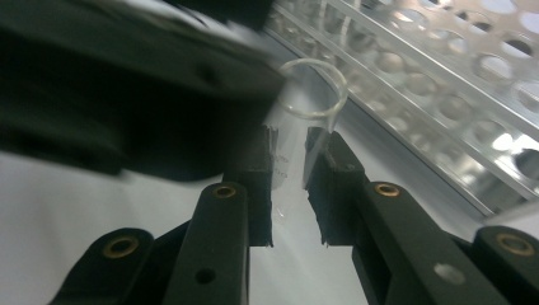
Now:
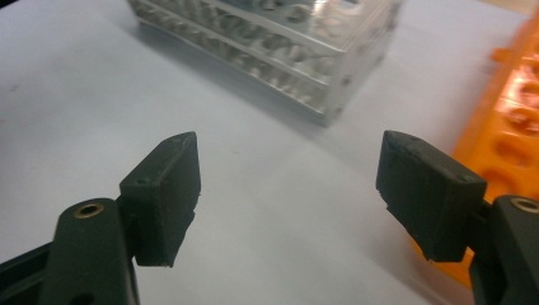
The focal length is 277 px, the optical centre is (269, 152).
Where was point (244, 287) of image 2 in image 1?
out of view
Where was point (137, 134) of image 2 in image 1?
hidden
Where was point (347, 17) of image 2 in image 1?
out of view
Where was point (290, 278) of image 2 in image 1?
out of view
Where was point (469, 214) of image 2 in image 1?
on the gripper
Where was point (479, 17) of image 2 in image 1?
out of view
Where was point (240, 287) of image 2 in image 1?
out of view
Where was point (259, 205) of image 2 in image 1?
out of view
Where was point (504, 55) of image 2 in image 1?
out of view
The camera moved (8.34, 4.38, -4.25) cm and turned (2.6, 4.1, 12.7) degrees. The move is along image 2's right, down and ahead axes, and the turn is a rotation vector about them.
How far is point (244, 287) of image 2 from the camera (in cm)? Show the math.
Match in image 1: out of view, so can't triangulate
Depth ≈ 16.3 cm
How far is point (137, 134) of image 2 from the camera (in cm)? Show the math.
Match in image 1: hidden, so can't triangulate
Depth ≈ 22.6 cm
